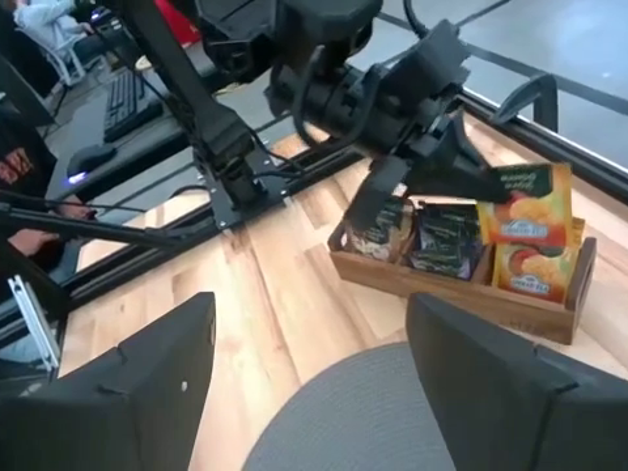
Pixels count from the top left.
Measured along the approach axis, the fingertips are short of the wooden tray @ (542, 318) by 0.218 m.
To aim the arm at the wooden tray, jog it 0.218 m right and 0.136 m down.
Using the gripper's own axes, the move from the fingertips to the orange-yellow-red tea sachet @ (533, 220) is 0.194 m right, 0.048 m down and 0.222 m forward.
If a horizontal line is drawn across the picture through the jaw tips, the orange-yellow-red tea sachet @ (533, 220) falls above it.
